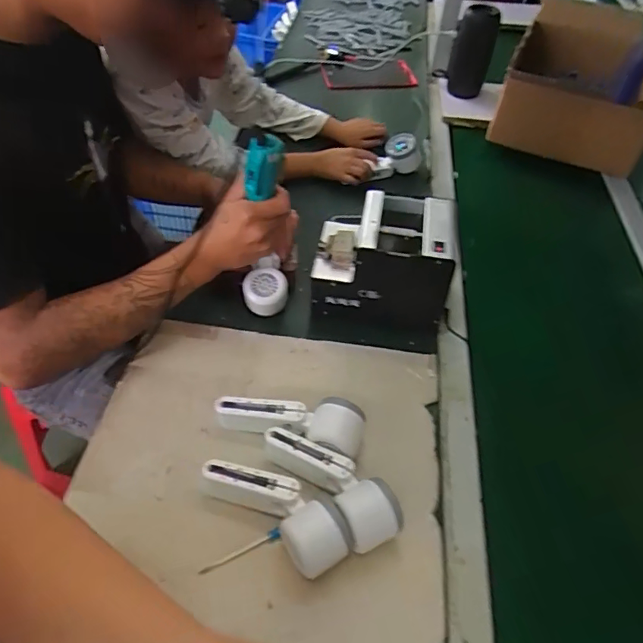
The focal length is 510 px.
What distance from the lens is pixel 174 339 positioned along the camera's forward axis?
27.92 inches

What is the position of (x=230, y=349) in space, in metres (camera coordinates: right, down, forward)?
(-0.124, 0.037, 0.697)

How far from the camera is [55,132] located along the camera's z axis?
0.620 meters

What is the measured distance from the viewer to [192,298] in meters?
0.748

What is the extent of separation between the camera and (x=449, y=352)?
71.3 cm

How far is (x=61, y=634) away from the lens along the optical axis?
1.040ft

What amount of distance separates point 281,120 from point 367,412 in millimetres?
664

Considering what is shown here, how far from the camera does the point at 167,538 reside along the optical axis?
53.7cm

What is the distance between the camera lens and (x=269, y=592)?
0.522 meters

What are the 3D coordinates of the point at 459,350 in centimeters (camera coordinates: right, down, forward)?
(18.9, 3.9, 71.3)

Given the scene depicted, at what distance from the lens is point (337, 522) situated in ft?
1.743

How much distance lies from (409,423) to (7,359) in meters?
0.462

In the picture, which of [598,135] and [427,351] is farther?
[598,135]

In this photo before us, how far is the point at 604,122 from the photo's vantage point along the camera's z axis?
905mm

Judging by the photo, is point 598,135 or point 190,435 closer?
point 190,435

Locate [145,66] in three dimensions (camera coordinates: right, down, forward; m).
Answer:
(-0.260, -0.377, 0.731)

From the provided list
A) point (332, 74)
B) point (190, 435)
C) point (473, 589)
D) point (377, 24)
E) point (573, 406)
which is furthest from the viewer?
point (377, 24)

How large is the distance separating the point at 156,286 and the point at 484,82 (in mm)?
939

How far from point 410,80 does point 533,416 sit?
2.761ft

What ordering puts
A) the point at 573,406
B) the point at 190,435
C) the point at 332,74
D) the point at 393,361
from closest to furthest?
the point at 190,435 → the point at 393,361 → the point at 573,406 → the point at 332,74

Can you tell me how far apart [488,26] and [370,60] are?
1.138 ft

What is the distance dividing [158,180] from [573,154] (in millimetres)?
769

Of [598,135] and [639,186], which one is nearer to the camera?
[598,135]
